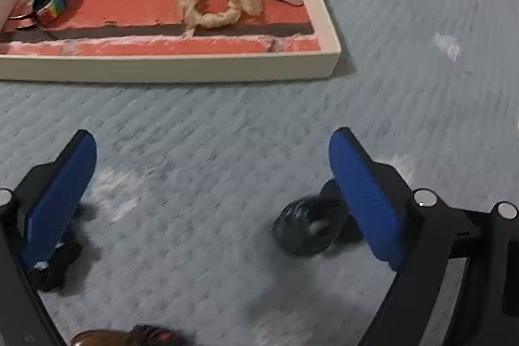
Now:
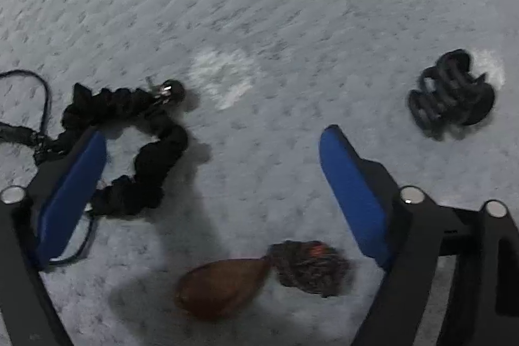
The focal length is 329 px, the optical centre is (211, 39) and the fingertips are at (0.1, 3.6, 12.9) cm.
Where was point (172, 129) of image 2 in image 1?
[75, 235]
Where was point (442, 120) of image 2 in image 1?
[307, 244]
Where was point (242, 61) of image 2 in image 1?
[133, 181]
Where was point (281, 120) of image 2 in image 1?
[158, 233]
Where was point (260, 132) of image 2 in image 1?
[140, 241]
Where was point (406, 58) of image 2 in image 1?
[293, 175]
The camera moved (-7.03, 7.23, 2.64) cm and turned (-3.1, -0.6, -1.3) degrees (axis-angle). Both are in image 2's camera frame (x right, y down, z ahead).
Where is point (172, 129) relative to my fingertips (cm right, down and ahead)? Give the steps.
Same point in image 1: (75, 235)
Lens distortion: too large to triangulate
Estimated depth ≈ 14.7 cm
Right of the camera ≈ -1.8 cm
Down from the camera ≈ 4.2 cm
From the fingertips = (right, down, depth) - fingertips = (-1.8, 4.2, 14.7) - (0.1, 3.6, 12.9) = (-1.9, 0.6, 1.8) cm
Would the fingertips close on that exact spot? no
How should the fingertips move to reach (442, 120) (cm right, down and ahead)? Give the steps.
Same point in image 1: (307, 244)
Lens distortion: too large to triangulate
Estimated depth ≈ 13.7 cm
Right of the camera ≈ 12.2 cm
Down from the camera ≈ 4.3 cm
From the fingertips = (right, down, depth) - fingertips = (12.2, 4.3, 13.7) - (0.1, 3.6, 12.9) = (12.1, 0.7, 0.8) cm
Would the fingertips close on that exact spot? no
